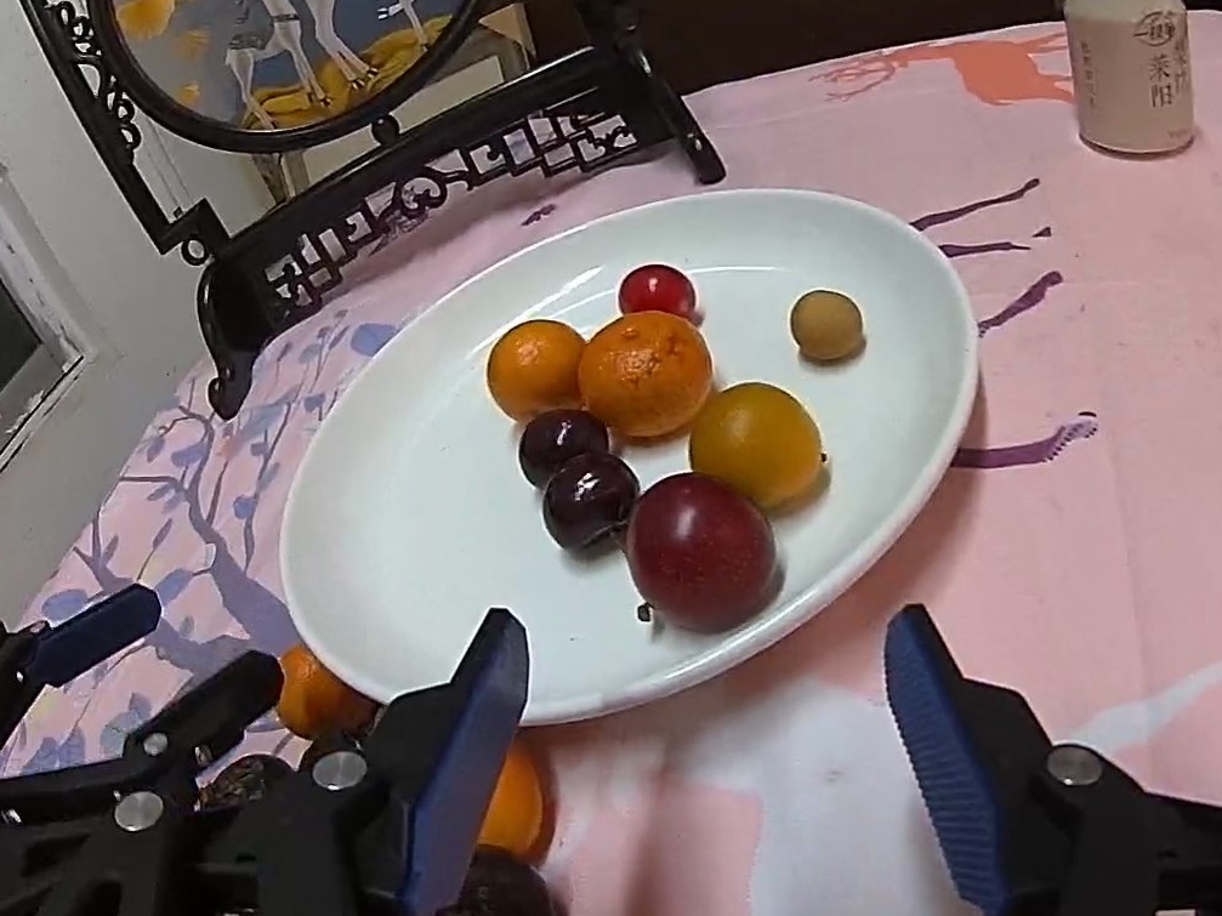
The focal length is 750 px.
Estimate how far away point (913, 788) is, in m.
0.150
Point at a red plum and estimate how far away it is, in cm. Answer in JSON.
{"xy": [700, 553], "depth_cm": 17.6}
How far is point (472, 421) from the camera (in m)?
0.304
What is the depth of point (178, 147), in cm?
110.3
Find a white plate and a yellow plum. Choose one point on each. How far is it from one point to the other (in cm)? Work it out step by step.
White plate: pixel (382, 538), depth ~ 26.2 cm
Yellow plum: pixel (759, 448), depth ~ 20.1 cm
Gap across the image ~ 14.1 cm
Depth gap = 26.2 - 20.1 = 6.1 cm
Total distance = sqrt(gap across the image**2 + depth gap**2) = sqrt(14.1**2 + 6.1**2) = 15.4 cm
